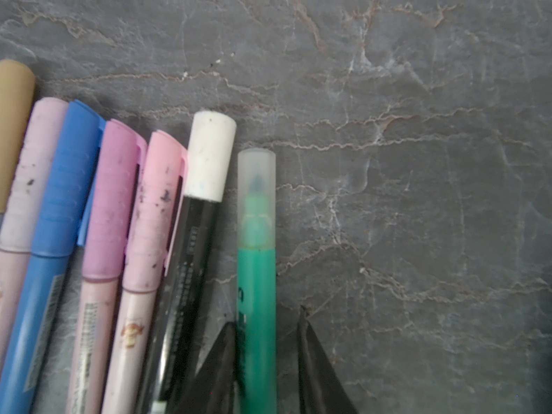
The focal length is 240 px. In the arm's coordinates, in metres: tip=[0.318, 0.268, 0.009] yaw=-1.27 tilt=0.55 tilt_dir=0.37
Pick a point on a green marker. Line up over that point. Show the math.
Green marker: at (257, 283)
Spot straight below the gripper: (263, 336)
Gap right in the picture ≈ -0.001 m
Gap up in the picture ≈ 0.022 m
Picture right, in the arm's axes = (cos(yaw), sin(yaw)) = (cos(-1.27), sin(-1.27)) = (0.296, -0.955)
Picture up, in the arm's axes = (-sin(yaw), cos(yaw)) = (0.955, 0.296)
Move = gap right · picture right + gap up · picture up = -0.001 · (0.296, -0.955) + 0.022 · (0.955, 0.296) = (0.021, 0.007) m
Target = tip + move = (0.318, 0.268) + (0.021, 0.007) = (0.339, 0.275) m
Distance to move = √(0.021² + 0.007²) = 0.022 m
Already lined up (within 0.02 m)? 0.022 ≥ 0.02, so no
